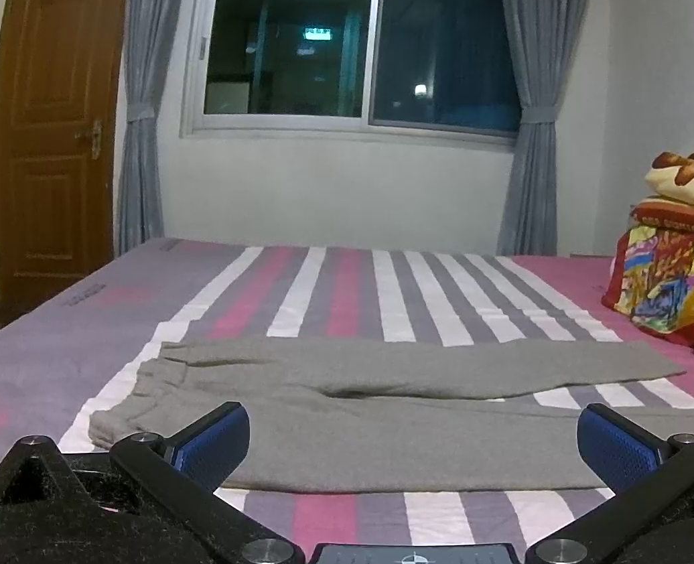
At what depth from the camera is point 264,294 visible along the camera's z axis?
1.110 m

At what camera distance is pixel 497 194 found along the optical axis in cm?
230.2

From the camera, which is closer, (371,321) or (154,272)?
(371,321)

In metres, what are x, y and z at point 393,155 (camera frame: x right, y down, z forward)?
(0.208, -0.589, 2.257)

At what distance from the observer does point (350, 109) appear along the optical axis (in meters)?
2.258

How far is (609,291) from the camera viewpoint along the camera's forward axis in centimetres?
113.5

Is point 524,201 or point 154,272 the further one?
point 524,201

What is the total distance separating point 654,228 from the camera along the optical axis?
1.037 m

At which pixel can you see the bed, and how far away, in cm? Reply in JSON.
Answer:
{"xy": [349, 518], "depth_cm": 41.4}

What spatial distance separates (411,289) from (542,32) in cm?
166.3

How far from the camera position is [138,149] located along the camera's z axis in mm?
2039

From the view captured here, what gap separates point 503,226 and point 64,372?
206.6 cm

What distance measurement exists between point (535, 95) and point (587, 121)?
0.338 metres

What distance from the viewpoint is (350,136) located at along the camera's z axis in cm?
223.5

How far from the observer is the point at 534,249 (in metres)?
2.248

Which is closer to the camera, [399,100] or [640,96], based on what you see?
[640,96]

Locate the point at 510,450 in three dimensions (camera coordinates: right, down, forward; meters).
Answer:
(0.181, 0.192, 0.517)

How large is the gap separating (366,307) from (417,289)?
0.194 metres
